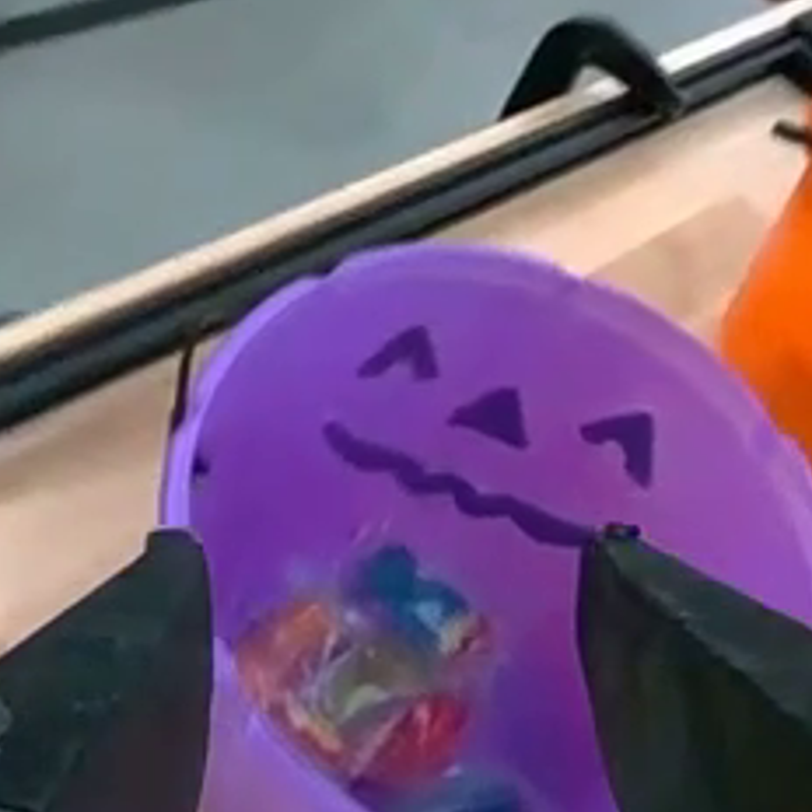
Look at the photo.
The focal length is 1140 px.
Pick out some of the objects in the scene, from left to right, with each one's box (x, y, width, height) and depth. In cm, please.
- red candy wrapper: [234, 598, 109, 98]; 36.5 cm
- blue candy wrapper: [350, 546, 140, 119]; 39.1 cm
- red candy wrapper: [360, 693, 109, 95]; 35.7 cm

